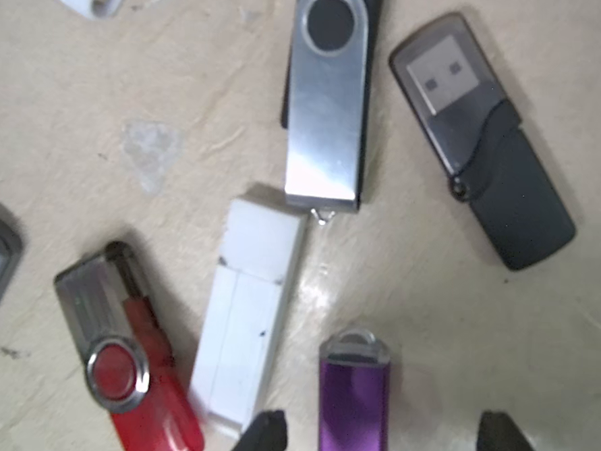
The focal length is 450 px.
Say how far pixel (280, 169) is from pixel (193, 9). Measure in metres.

0.044

Say how far the purple flash drive near (353, 427) is from pixel (171, 238). Measure in metres.

0.065

Say how far pixel (148, 144) is from pixel (229, 427). Measure in metres.

0.072

Say how far pixel (546, 294) is from pixel (364, 327). Measure in metres.

0.045

